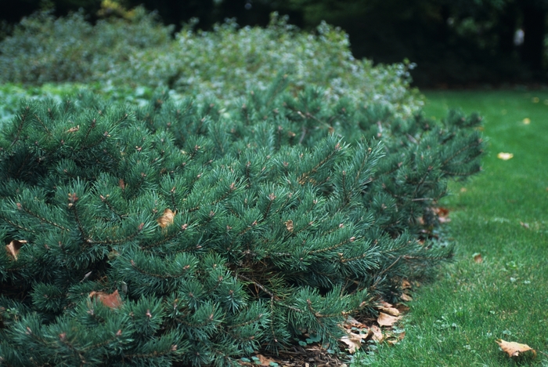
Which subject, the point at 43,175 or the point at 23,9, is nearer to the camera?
the point at 43,175

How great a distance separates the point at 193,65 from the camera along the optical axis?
27.4 ft

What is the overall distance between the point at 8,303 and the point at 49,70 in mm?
10063

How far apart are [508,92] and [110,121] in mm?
16559

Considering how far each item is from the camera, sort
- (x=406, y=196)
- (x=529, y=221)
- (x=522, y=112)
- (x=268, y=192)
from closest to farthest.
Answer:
(x=268, y=192)
(x=406, y=196)
(x=529, y=221)
(x=522, y=112)

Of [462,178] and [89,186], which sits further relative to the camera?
[462,178]

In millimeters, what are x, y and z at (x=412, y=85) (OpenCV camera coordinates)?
(4848, -3428, 17641)

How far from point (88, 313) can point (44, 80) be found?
1046 centimetres

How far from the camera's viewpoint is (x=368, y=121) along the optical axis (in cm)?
397

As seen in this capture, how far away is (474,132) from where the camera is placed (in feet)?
11.5

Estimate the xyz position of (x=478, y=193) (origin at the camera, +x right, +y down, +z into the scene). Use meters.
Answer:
(2.12, 0.10, 5.23)

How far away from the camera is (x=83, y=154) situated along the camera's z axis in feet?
7.89

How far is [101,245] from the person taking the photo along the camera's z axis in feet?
6.53

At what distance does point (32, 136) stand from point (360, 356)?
1.86 metres

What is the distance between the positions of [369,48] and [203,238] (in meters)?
16.7

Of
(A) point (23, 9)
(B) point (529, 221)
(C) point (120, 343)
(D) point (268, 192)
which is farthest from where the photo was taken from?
(A) point (23, 9)

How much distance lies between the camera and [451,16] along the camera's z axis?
2078 centimetres

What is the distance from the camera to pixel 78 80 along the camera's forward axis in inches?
424

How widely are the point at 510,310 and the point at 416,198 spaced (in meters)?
0.90

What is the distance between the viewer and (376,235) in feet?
9.12

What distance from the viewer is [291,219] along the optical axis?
2.36 m

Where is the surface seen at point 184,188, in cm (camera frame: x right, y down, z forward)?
(-40, 2, 225)

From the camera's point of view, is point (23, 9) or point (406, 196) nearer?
point (406, 196)
